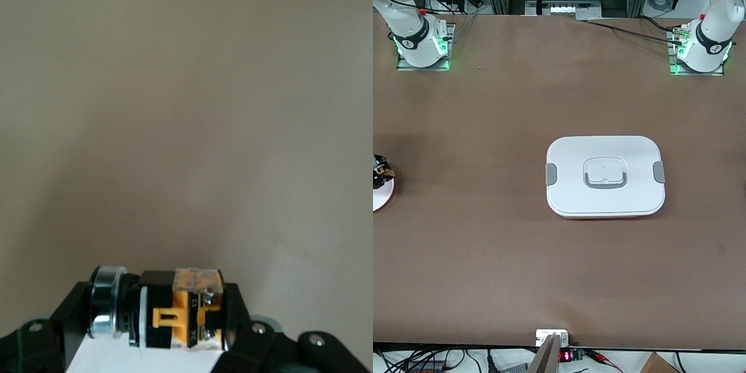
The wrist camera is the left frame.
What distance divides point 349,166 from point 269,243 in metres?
0.098

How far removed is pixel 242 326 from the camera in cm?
11.6

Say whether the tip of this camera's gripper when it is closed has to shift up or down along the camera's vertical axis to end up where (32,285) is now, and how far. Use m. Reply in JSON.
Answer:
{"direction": "down", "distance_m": 0.035}

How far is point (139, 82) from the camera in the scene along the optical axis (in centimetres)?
31.4

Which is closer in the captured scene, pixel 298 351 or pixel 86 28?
pixel 298 351

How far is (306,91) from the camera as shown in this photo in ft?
0.941

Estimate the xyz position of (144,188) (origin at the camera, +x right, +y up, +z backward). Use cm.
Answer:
(-4.1, -0.2, -28.8)

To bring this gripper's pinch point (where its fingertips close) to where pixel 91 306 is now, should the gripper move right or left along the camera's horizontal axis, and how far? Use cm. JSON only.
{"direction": "left", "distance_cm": 2.8}

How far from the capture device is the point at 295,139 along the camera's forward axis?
27.8 cm

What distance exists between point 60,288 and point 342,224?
0.260 meters

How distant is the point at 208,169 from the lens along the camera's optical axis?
283mm

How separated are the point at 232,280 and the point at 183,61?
0.222m

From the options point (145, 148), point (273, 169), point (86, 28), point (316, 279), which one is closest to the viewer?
point (316, 279)

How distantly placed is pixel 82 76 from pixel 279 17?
0.217 meters

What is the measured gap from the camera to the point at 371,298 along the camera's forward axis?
242 millimetres

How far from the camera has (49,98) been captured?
1.067 ft

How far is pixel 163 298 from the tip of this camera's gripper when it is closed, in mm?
36

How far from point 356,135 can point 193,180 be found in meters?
0.152

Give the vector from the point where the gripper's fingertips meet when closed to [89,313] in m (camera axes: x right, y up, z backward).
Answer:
(-0.029, 0.003, 0.030)

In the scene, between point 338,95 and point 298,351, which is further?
point 338,95

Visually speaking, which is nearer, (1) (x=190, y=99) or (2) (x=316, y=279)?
(2) (x=316, y=279)

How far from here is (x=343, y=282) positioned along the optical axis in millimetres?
247

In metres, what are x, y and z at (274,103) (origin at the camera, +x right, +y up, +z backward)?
(0.083, 0.079, -0.289)

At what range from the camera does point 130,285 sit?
0.136 m

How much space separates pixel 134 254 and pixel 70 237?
0.220ft

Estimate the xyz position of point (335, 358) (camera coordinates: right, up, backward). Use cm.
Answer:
(4.7, -5.5, -9.5)

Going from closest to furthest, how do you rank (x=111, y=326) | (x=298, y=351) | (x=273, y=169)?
(x=298, y=351), (x=111, y=326), (x=273, y=169)
